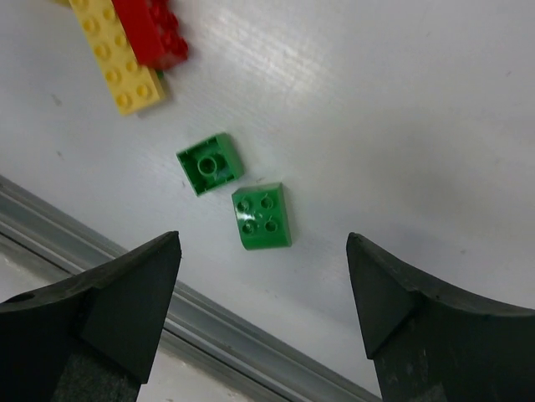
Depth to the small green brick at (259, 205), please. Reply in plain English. Close to 21.5 cm.
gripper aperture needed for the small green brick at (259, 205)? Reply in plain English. About 3.3 cm across.
